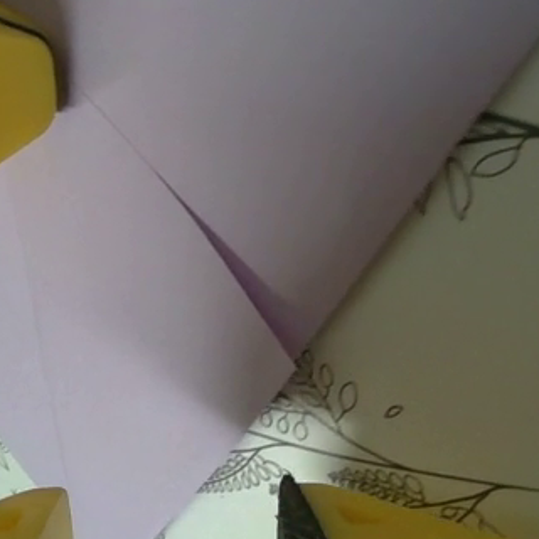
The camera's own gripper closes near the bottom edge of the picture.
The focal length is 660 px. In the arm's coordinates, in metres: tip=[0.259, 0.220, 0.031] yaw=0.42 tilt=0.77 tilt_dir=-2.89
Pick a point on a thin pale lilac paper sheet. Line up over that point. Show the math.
Thin pale lilac paper sheet: pixel (292, 29)
Going straight down, the gripper lands at: (265, 451)
Error right in the image ≈ 0.003 m
Error up in the image ≈ 0.065 m
Image right, in the arm's axes = (cos(yaw), sin(yaw)) = (cos(0.42), sin(0.42)) = (0.913, 0.408)
Image up, in the arm's axes = (-sin(yaw), cos(yaw)) = (-0.408, 0.913)
Move = error right * image right + error up * image up = 0.003 * (0.913, 0.408) + 0.065 * (-0.408, 0.913) = (-0.024, 0.061) m
Target = tip + move = (0.259, 0.220) + (-0.024, 0.061) = (0.235, 0.281) m
Distance to move = sqrt((-0.024)^2 + 0.061^2) = 0.066 m
Lined up before the move (within 0.02 m)? 0.066 >= 0.02, so no
